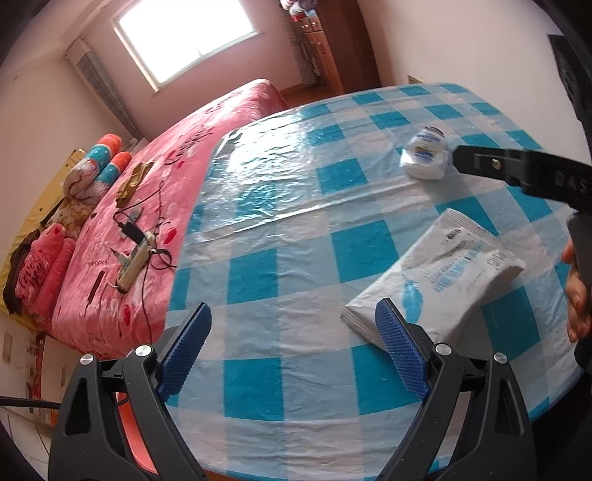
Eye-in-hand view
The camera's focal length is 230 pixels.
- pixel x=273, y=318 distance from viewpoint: 19.3 centimeters
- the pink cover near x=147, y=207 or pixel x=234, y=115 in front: the pink cover near x=147, y=207
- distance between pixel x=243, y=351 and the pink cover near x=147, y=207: 77.8 centimeters
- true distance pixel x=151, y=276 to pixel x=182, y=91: 268.0 centimeters
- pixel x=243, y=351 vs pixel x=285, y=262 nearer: pixel x=243, y=351
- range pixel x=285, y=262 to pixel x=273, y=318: 5.7 centimeters
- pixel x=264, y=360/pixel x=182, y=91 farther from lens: pixel x=182, y=91
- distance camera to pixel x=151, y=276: 45.1 centimeters
